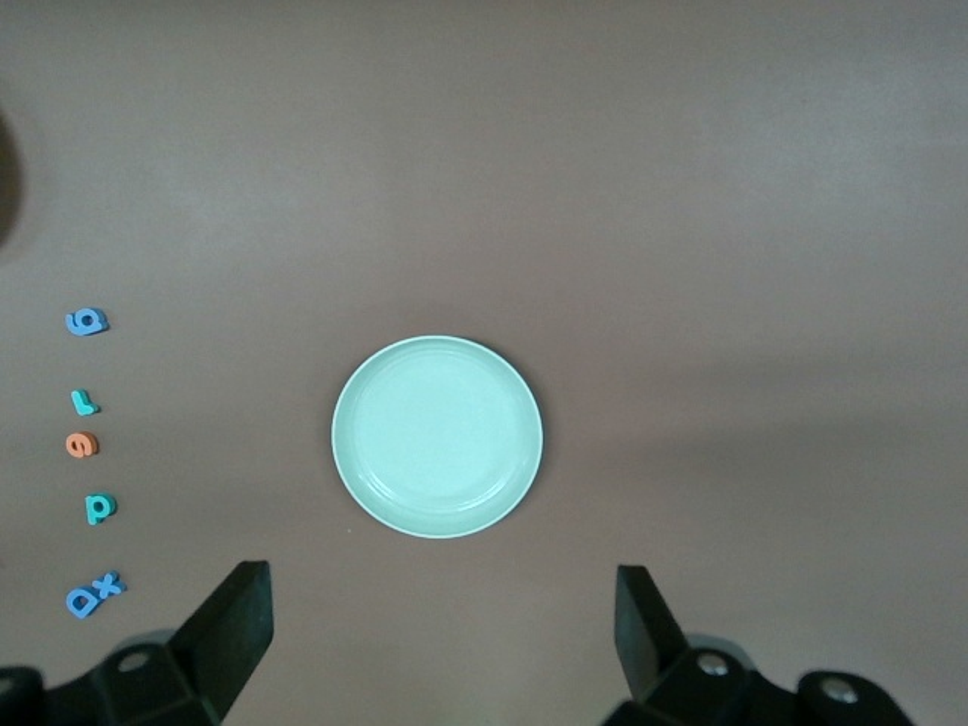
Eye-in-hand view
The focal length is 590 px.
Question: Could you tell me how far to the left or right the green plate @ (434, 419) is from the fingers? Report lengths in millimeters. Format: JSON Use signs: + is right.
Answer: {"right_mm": -37}

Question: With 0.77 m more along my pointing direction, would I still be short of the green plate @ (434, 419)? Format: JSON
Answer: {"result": false}

